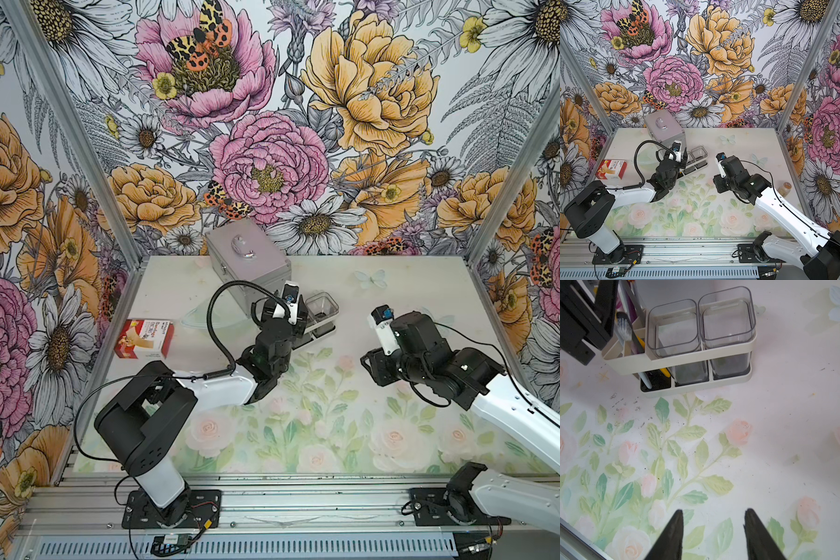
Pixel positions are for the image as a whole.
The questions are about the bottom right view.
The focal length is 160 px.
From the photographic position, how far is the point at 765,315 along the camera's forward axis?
338mm

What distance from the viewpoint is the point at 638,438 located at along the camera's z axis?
328mm

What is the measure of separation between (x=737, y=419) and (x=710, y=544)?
20.1 centimetres

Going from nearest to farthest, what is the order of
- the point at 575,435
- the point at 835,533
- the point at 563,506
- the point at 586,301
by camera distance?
1. the point at 586,301
2. the point at 835,533
3. the point at 563,506
4. the point at 575,435

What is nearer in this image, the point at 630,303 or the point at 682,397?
the point at 630,303

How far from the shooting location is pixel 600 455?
13.32 inches

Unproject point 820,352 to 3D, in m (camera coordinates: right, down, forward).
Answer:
(0.234, -0.123, 0.289)

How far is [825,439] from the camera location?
9.73 inches

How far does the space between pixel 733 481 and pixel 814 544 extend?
0.475 ft

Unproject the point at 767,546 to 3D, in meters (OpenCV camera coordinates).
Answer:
(0.029, 0.050, 0.062)

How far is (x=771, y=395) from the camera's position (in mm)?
288

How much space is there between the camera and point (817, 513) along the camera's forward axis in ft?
0.73

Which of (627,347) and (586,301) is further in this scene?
(627,347)

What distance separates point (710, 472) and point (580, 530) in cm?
26.5

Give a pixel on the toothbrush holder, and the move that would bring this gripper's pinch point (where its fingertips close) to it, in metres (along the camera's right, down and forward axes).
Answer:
(678, 361), offset (-0.041, -0.137, 0.153)

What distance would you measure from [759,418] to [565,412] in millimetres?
427

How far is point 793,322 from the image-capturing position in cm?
31.9

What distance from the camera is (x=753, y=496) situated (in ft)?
0.82
